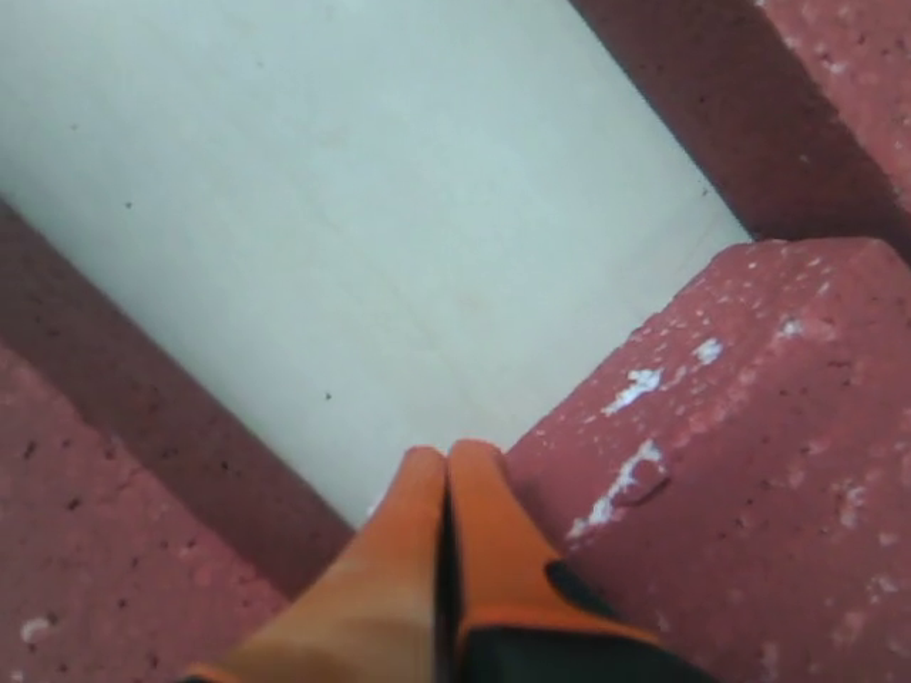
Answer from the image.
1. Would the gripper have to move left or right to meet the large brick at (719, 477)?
Hmm, right.
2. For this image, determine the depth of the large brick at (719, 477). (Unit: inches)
It's roughly 4.8 inches from the lens.
